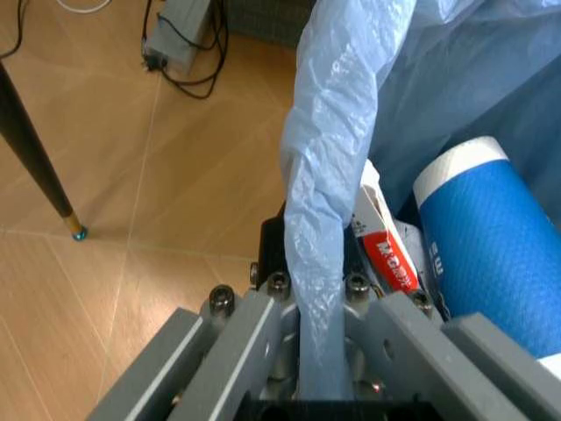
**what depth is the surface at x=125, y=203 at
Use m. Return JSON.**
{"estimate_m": 0.789}

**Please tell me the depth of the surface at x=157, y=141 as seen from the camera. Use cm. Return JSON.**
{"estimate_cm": 85.3}

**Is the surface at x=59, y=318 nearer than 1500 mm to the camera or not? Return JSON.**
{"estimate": true}

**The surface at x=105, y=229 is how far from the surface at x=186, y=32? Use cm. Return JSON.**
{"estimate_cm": 52.1}

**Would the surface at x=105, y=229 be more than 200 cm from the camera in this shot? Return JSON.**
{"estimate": false}

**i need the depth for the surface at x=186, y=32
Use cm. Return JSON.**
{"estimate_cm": 91.7}

